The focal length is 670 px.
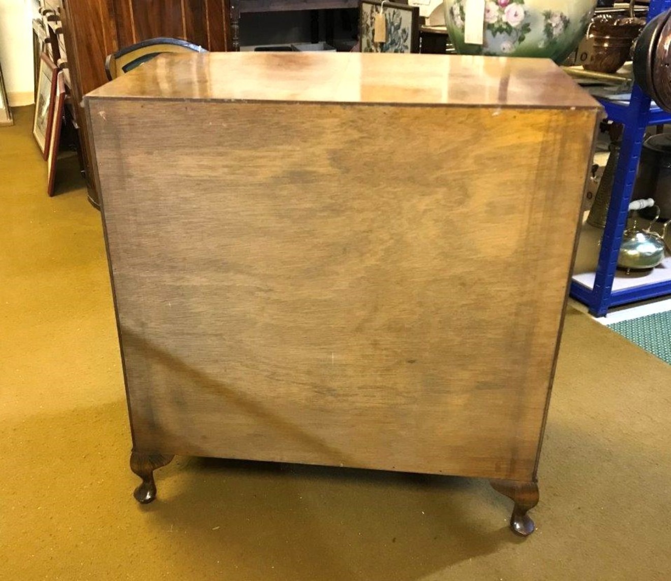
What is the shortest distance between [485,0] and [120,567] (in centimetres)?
136

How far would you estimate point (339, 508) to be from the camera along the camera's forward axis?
125 cm

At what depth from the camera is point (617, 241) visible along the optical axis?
1806 millimetres

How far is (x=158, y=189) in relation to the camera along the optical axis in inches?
37.9

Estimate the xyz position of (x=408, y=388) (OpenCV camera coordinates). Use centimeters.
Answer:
(12, 16, 110)

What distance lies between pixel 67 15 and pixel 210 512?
1.81 m

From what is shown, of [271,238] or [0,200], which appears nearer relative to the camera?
[271,238]

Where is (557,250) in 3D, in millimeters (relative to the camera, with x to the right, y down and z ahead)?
(321, -57, 963)

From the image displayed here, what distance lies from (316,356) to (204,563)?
41 cm

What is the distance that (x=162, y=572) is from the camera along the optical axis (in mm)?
1120

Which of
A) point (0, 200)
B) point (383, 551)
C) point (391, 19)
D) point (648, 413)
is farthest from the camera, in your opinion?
point (0, 200)

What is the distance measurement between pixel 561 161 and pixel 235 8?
192cm

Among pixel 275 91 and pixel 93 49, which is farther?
pixel 93 49

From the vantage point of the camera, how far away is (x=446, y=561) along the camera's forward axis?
3.77 ft

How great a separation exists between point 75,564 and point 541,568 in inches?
31.2

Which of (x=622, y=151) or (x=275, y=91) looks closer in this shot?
(x=275, y=91)

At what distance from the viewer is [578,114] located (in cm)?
87

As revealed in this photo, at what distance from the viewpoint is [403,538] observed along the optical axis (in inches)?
47.0

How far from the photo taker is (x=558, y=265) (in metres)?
0.97

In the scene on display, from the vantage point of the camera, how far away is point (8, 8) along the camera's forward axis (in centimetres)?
362

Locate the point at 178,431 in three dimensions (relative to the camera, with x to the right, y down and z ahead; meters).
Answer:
(-0.28, 0.25, 1.18)

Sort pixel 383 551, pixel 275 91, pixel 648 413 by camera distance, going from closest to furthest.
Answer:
1. pixel 275 91
2. pixel 383 551
3. pixel 648 413

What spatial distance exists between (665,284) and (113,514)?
163 cm
